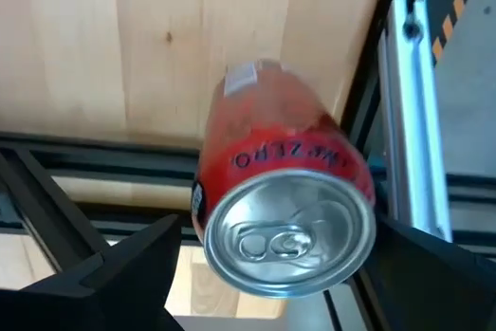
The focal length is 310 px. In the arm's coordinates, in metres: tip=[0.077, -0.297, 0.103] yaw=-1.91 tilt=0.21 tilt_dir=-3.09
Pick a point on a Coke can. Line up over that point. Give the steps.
Coke can: at (283, 193)
Going straight down, the gripper lands at: (273, 227)
Gap right in the image: about 0.000 m
Gap up in the image: about 0.025 m
Image right, in the arm's axes = (cos(yaw), sin(yaw)) = (cos(-1.91), sin(-1.91)) = (-0.333, -0.943)
Image up, in the arm's axes = (-sin(yaw), cos(yaw)) = (0.943, -0.333)
Move = gap right * image right + gap up * image up = 0.000 * (-0.333, -0.943) + 0.025 * (0.943, -0.333) = (0.024, -0.008) m
Goal = tip + move = (0.077, -0.297) + (0.024, -0.008) = (0.101, -0.305) m
Distance to move = sqrt(0.024^2 + (-0.008)^2) = 0.025 m
Lined up before the move (within 0.02 m)? 0.025 >= 0.02, so no
